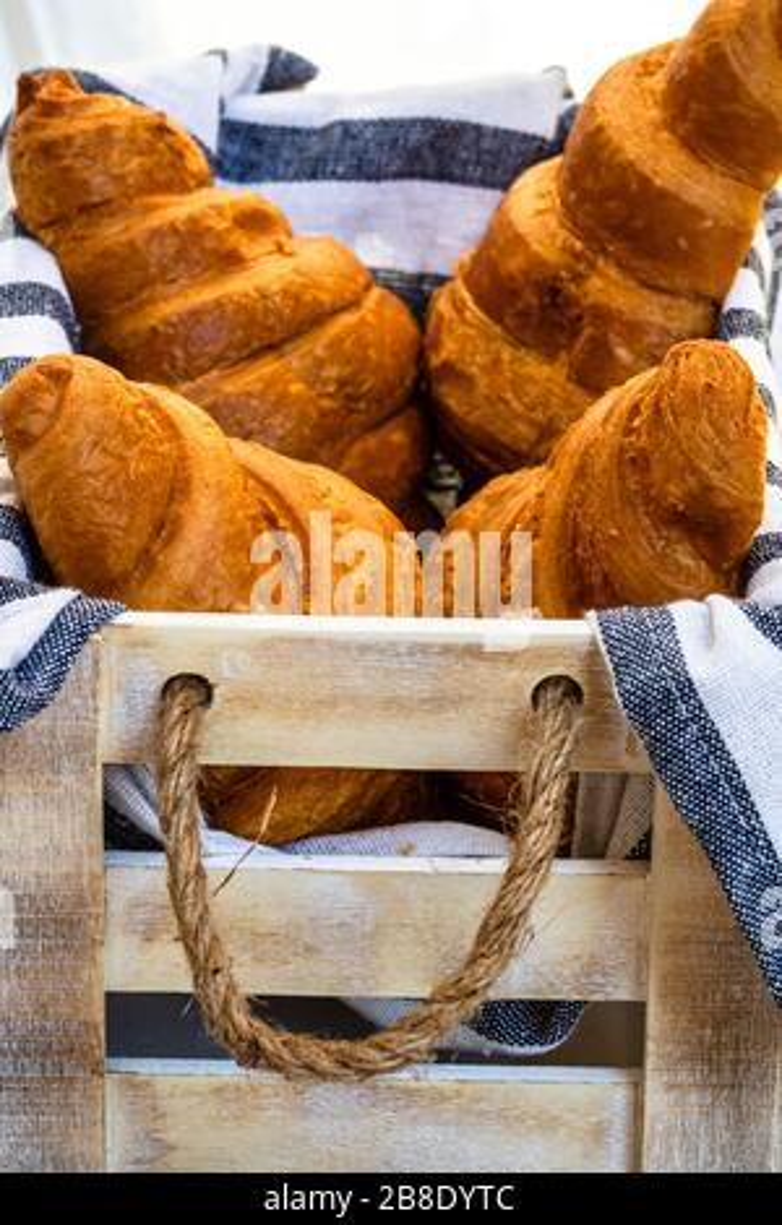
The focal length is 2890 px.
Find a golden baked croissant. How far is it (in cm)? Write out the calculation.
Position in the image: (217, 290)
Edge pixels: (19, 118), (420, 467)
Size in pixels = sqrt((420 - 19)**2 + (467 - 118)**2) = 532 px
Physical size ~ 18.4 cm
Distance = focal length * physical size / size in pixels = 2890 * 18.4 / 532 = 100.0 cm
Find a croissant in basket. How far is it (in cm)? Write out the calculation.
Position in the image: (632, 504)
Edge pixels: (460, 796), (746, 368)
Size in pixels = sqrt((746 - 460)**2 + (796 - 368)**2) = 515 px
Physical size ~ 14.7 cm
Distance = focal length * physical size / size in pixels = 2890 * 14.7 / 515 = 82.5 cm
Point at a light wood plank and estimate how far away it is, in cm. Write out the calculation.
Position in the image: (358, 689)
Edge pixels: (108, 678), (613, 699)
Size in pixels = sqrt((613 - 108)**2 + (699 - 678)**2) = 505 px
Physical size ~ 13.8 cm
Distance = focal length * physical size / size in pixels = 2890 * 13.8 / 505 = 79.0 cm
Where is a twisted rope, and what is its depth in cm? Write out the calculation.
Position in the image: (449, 996)
Edge pixels: (183, 944), (553, 856)
Size in pixels = sqrt((553 - 183)**2 + (944 - 856)**2) = 380 px
Physical size ~ 10.0 cm
Distance = focal length * physical size / size in pixels = 2890 * 10.0 / 380 = 76.1 cm
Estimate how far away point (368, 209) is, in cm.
118.4
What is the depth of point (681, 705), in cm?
76.3
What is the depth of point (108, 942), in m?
0.806
